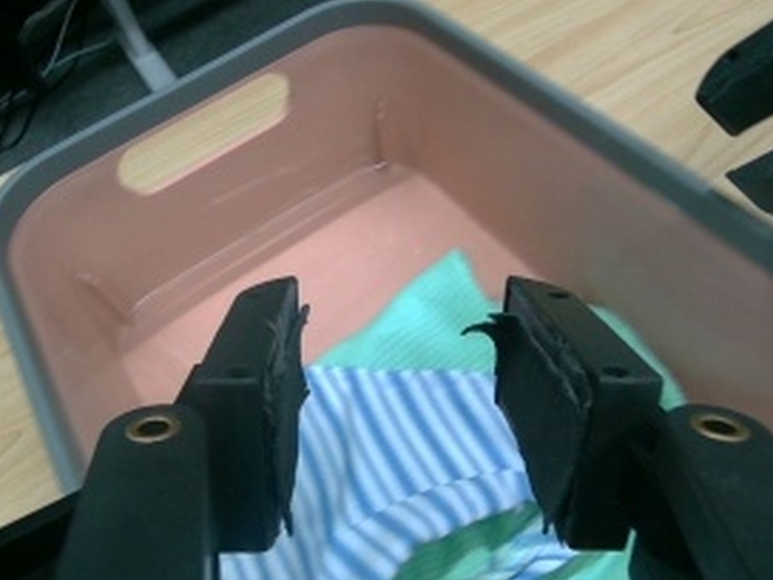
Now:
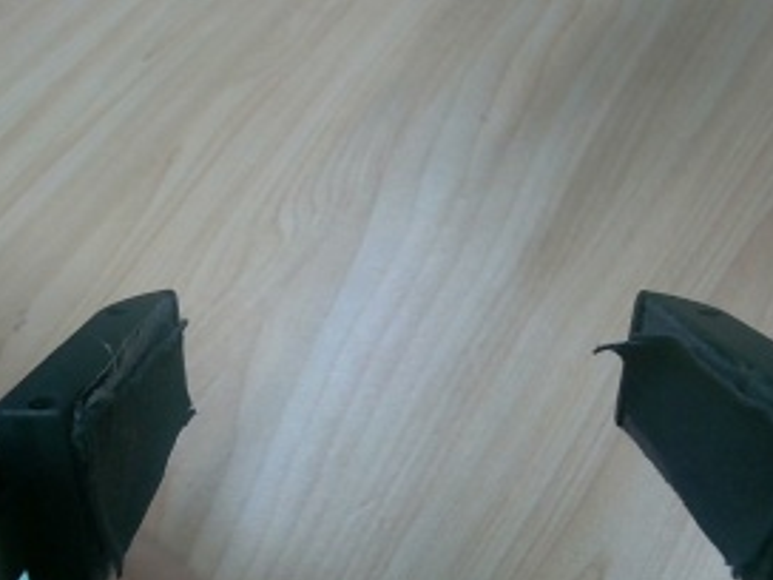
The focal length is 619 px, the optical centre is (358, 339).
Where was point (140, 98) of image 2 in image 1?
[671, 65]
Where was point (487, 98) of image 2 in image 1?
out of view
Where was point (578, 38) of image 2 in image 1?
out of view
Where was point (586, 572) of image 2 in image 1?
out of view
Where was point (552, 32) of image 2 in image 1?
out of view
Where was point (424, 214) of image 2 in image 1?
out of view
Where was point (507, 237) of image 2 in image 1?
out of view
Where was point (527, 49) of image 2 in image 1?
out of view
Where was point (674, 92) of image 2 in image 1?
out of view
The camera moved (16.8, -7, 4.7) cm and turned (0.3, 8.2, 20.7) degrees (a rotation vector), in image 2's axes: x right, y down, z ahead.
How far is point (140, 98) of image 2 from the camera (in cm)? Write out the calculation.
Match in image 1: (671, 65)
Lens distortion: small
Corrected for the turn = (671, 65) rotated by (-0.3, -8.2, -20.7) degrees = (460, 9)
Parallax in x = 460 - 140 = 320 px
Pixels from centre = 460 - 358 = 102 px
Depth = (focal length * move right - pixels from centre * move ahead) / parallax = (619 * 16.8 - 102 * 4.7) / 320 = (10399.2 - 479.4) / 320 = 9919.8 / 320 = 31.0 cm
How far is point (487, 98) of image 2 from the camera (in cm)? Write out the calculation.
Match in image 1: out of view, so can't triangulate
Depth by eye ~ 25.5 cm
